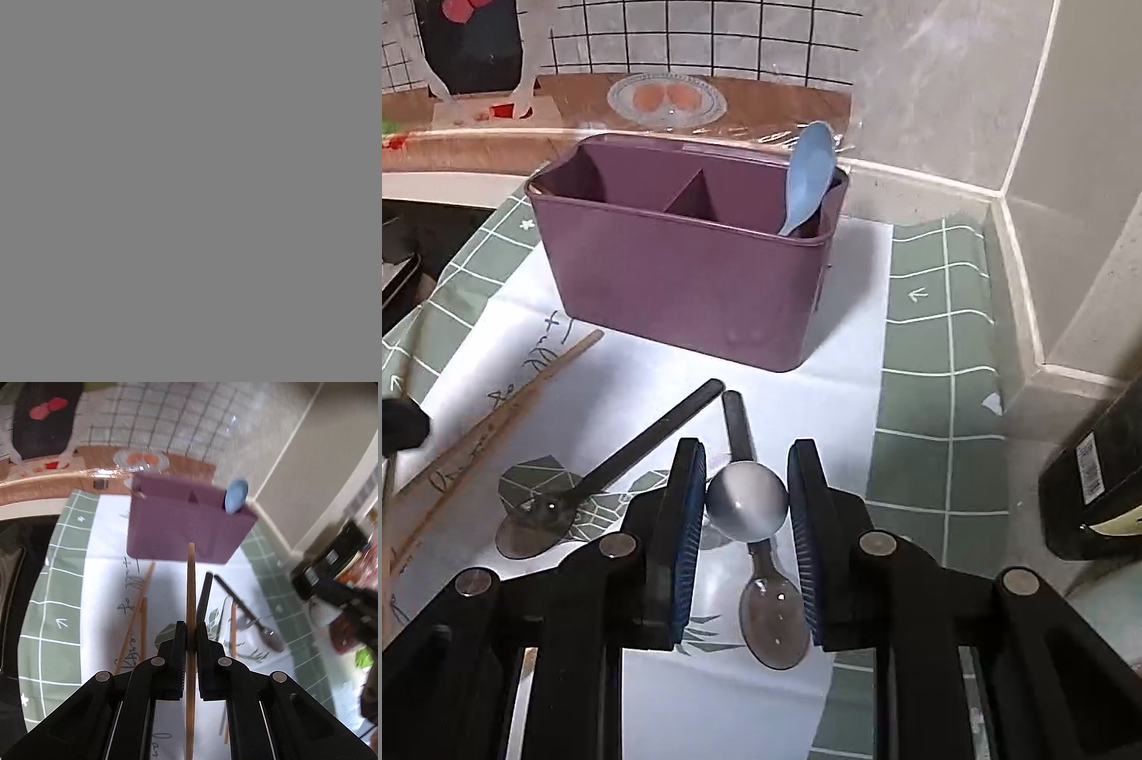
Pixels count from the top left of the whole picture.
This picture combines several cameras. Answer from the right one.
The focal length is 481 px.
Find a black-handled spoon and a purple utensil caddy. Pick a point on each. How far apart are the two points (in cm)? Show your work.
Black-handled spoon: pixel (625, 462), depth ≈ 26.1 cm
Purple utensil caddy: pixel (687, 268), depth ≈ 26.3 cm
Gap across the image ≈ 11.6 cm
Depth gap = 26.3 - 26.1 = 0.2 cm
Straight-line distance = √(gap across the image² + depth gap²) = √(11.6² + 0.2²) = 11.6 cm
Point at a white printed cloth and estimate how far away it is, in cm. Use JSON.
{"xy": [827, 361], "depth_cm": 31.4}
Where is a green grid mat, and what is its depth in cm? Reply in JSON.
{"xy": [936, 345], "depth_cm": 31.2}
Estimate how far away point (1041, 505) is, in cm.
23.8
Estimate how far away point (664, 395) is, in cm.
29.4
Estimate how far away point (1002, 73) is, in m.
0.30
